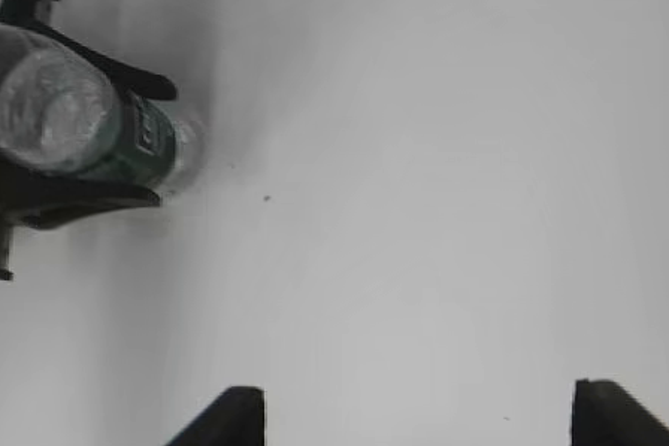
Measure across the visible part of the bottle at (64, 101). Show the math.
Physical size ≈ 5.5 cm
Endpoints: (31, 168), (85, 61)
Size in the image = sqrt((85 - 31)^2 + (168 - 61)^2) = 120 px
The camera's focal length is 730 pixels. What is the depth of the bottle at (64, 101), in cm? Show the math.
Depth = focal length * physical size / size in the image = 730 * 5.5 / 120 = 33.5 cm
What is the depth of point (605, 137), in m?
0.373
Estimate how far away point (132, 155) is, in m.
0.376
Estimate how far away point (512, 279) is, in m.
0.378
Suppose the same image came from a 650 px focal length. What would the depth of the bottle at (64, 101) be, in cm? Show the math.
Depth = focal length * physical size / size in the image = 650 * 5.5 / 120 = 29.8 cm
